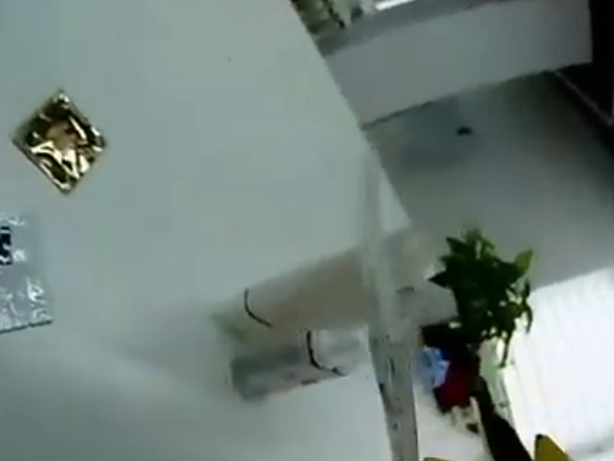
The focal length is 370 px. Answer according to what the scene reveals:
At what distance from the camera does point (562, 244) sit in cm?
214.6

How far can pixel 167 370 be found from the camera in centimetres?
23.4

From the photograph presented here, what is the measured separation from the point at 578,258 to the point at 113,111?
8.746 ft

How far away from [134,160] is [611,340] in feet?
8.241

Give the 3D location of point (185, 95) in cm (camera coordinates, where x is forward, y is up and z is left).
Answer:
(36.8, 14.7, 13.7)

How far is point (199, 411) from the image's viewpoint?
0.240m

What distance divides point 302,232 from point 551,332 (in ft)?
6.998

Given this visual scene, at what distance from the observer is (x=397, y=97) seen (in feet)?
9.458

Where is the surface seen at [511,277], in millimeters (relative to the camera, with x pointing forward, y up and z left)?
(934, -122, -576)

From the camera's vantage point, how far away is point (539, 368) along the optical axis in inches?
71.68

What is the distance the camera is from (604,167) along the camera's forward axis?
227.6 cm

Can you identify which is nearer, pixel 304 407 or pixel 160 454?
pixel 160 454

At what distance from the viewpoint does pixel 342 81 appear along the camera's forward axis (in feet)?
9.125

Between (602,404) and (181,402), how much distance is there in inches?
92.62

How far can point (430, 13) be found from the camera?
234.0cm

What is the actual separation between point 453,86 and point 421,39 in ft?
1.753

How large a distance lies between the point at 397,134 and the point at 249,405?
11.367 ft

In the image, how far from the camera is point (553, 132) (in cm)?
267.4

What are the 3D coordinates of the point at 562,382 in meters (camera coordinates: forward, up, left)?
(1.694, -0.884, -1.505)

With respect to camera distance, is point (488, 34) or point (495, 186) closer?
point (488, 34)

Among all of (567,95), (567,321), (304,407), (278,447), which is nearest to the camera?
(278,447)

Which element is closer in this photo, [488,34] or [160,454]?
[160,454]

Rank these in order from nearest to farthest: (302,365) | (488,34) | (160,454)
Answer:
(160,454)
(302,365)
(488,34)
